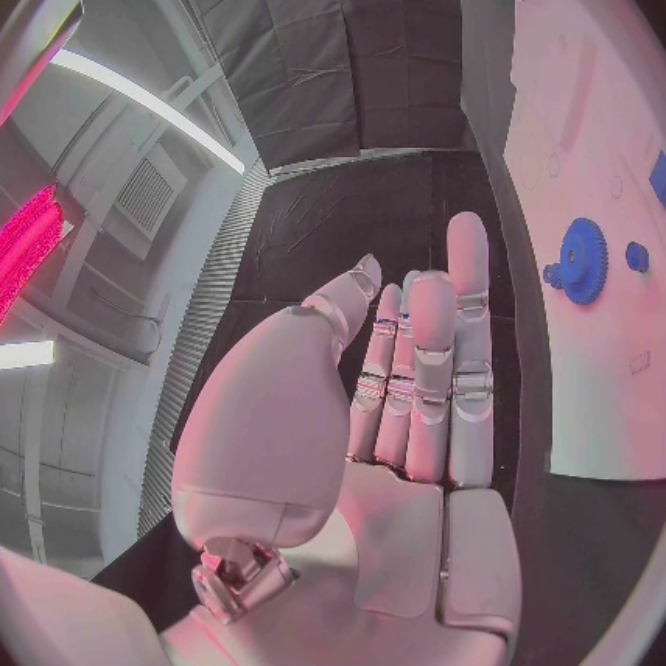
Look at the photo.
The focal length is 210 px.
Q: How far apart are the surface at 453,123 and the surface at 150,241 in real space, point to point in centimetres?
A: approximately 235.9 centimetres
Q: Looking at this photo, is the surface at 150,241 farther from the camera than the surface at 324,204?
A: yes
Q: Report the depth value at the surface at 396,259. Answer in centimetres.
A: approximately 81.1 centimetres
